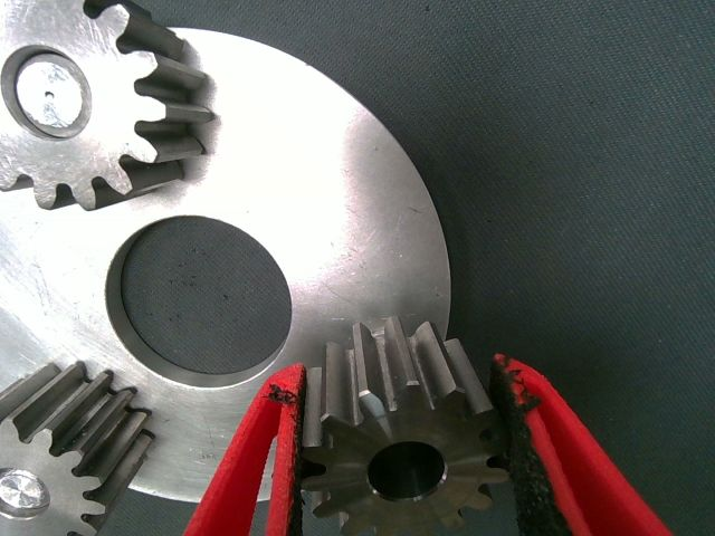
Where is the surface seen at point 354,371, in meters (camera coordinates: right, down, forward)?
(-0.002, 0.023, 0.089)

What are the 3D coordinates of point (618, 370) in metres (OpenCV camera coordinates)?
(0.078, 0.034, 0.131)

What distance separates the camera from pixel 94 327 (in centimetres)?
11.7

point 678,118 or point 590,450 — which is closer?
point 590,450

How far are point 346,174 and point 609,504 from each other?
0.084 meters

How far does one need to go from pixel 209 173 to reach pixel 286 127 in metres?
0.022

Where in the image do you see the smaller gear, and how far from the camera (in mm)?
(402, 447), 90 mm

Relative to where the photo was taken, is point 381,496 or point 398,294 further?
point 398,294

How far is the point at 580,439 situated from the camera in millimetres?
69

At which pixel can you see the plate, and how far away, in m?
(358, 200), 0.110 m

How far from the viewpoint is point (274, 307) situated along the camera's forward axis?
0.122 m

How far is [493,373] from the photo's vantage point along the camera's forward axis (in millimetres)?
87

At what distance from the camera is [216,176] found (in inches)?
4.20

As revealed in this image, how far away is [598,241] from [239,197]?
3.92 inches

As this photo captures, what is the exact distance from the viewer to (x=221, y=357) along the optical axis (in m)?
0.128

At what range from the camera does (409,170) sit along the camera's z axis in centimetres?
10.9

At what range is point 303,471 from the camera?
81 millimetres

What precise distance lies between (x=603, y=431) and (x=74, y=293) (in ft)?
0.535
